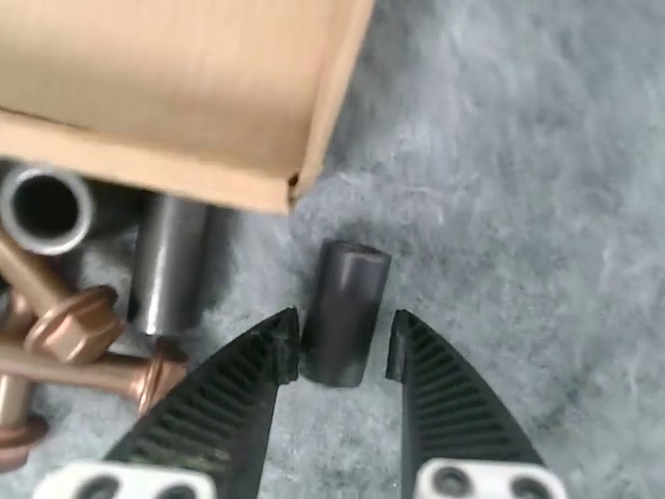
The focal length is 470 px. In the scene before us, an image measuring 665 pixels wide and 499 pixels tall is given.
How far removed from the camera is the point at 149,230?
0.109m

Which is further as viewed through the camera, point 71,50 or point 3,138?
point 71,50

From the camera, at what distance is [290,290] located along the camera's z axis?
130 millimetres

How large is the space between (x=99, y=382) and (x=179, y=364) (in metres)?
0.019

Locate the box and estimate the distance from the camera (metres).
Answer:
[156,156], 0.077 metres

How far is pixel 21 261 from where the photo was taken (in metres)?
0.107

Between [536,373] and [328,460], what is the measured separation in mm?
65

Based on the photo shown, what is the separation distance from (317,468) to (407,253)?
6.8 centimetres

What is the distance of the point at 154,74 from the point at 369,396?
10.5cm

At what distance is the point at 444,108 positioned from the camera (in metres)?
0.125

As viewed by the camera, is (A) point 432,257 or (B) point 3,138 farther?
(A) point 432,257

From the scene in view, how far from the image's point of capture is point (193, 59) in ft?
0.396

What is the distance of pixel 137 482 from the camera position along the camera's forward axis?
71mm

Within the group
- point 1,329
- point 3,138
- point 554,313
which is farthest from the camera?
point 554,313

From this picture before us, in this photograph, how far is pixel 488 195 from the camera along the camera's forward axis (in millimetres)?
128

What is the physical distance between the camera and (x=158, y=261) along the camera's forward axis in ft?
0.362

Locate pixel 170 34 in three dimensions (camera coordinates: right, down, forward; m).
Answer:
(-0.044, -0.055, 0.120)

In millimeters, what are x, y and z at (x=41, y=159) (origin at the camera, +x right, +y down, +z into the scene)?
(-49, -15, 76)
